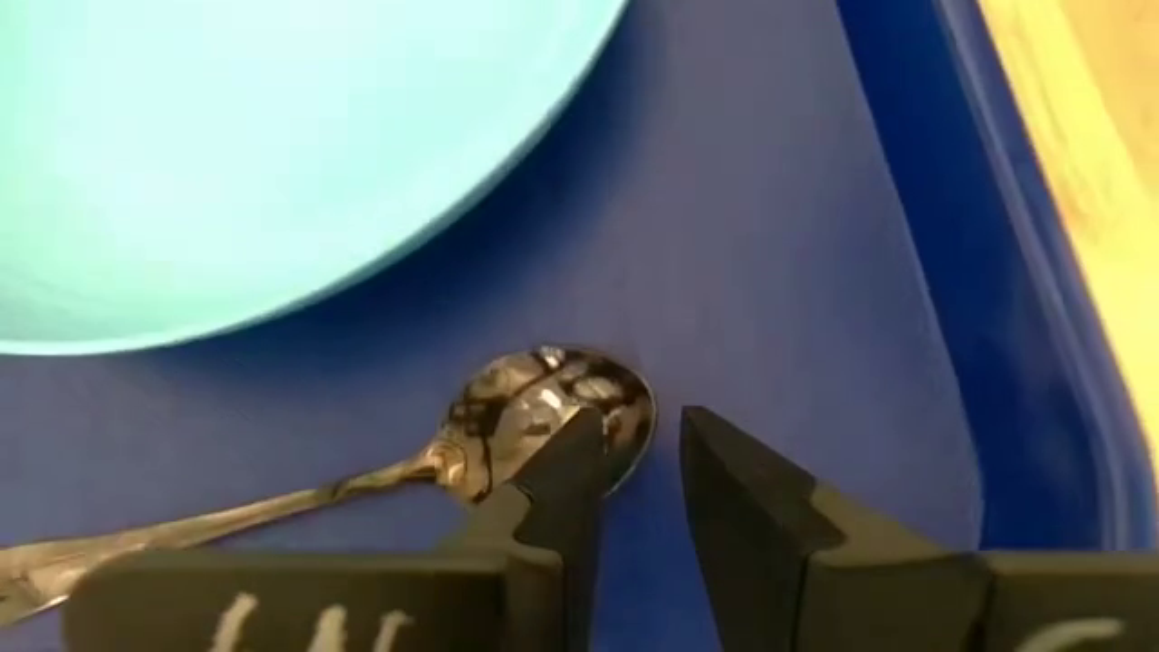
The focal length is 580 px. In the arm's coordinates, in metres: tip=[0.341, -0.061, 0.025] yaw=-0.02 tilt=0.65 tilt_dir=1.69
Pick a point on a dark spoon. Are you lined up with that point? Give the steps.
Dark spoon: at (542, 402)
Going straight down, the gripper lands at: (640, 439)
Gap right in the picture ~ -0.022 m
Gap up in the picture ~ 0.009 m
Picture right, in the arm's axes = (cos(yaw), sin(yaw)) = (cos(-0.02), sin(-0.02)) = (1.000, -0.020)
Picture up, in the arm's axes = (-sin(yaw), cos(yaw)) = (0.020, 1.000)
Move = gap right * picture right + gap up * picture up = -0.022 * (1.000, -0.020) + 0.009 * (0.020, 1.000) = (-0.022, 0.009) m
Goal = tip + move = (0.341, -0.061) + (-0.022, 0.009) = (0.319, -0.052) m
Distance to move = sqrt((-0.022)**2 + 0.009**2) = 0.024 m
Lined up (within 0.02 m)? 0.024 >= 0.02, so no
